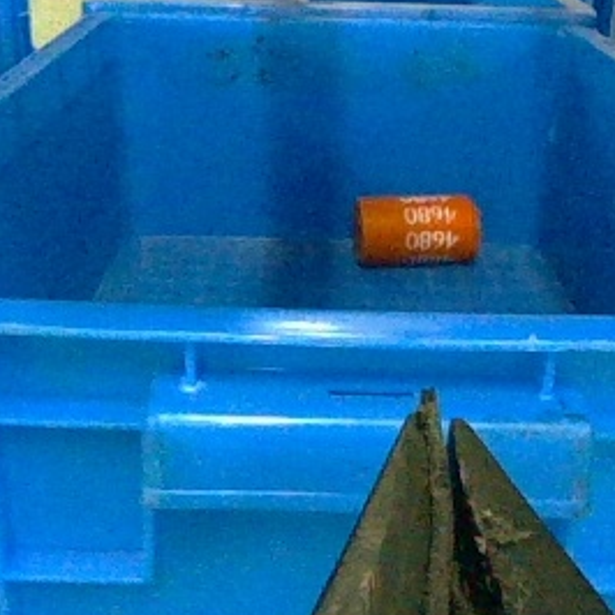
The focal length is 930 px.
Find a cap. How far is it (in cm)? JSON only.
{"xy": [417, 225], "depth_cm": 60.0}
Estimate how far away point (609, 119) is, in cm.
51.5
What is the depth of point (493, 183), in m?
0.64
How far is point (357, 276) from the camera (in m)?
0.60
